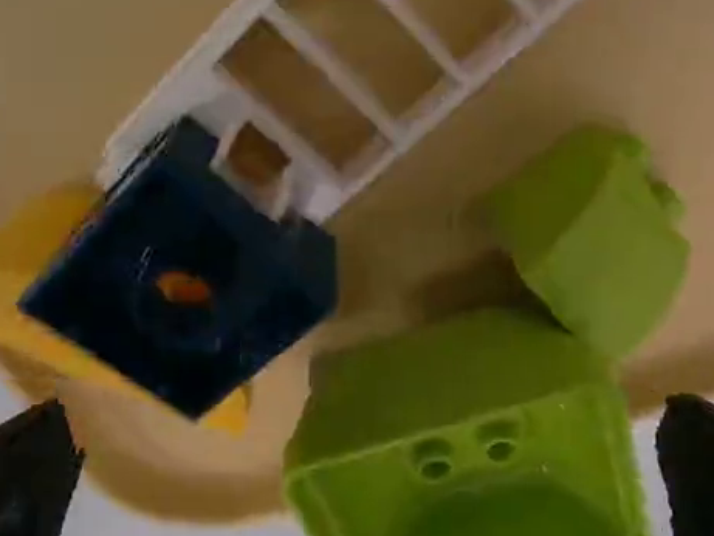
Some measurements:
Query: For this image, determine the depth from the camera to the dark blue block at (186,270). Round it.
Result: 9cm
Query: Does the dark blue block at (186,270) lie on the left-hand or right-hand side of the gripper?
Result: left
